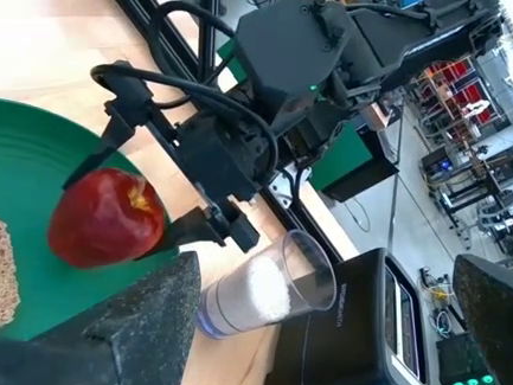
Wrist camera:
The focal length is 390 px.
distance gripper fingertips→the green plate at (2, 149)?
339 mm

